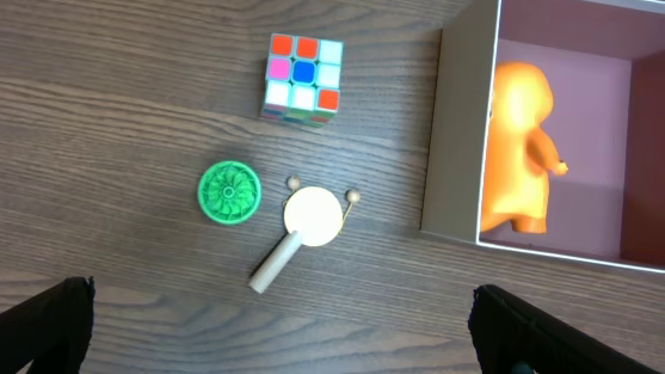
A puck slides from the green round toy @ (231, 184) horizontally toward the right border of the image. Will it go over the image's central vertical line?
Yes
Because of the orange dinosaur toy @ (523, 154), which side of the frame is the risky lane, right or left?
Right
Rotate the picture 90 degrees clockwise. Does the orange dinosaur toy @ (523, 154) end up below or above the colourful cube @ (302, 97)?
Below
